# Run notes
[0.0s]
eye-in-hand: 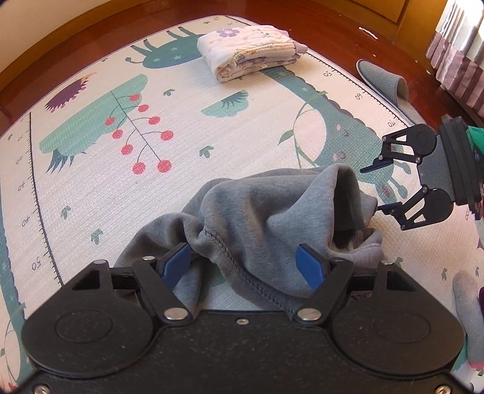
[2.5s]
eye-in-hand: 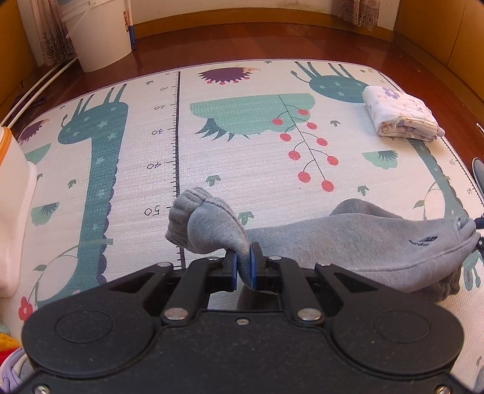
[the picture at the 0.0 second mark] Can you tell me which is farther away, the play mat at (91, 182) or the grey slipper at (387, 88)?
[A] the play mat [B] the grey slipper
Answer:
B
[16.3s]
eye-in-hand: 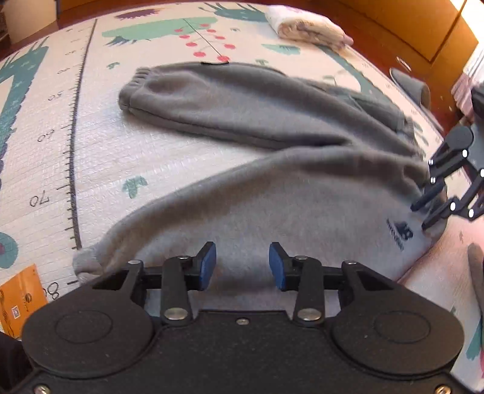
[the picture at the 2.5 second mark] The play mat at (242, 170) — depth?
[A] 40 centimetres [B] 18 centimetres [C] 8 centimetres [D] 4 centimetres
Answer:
A
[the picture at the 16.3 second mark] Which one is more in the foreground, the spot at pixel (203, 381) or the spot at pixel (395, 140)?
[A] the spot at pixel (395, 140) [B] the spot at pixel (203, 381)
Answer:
B
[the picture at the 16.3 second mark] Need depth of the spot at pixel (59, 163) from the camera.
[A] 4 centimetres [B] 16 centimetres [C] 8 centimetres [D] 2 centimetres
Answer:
B
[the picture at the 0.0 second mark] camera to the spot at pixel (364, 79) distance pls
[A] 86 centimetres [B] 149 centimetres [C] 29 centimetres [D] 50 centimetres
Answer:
D
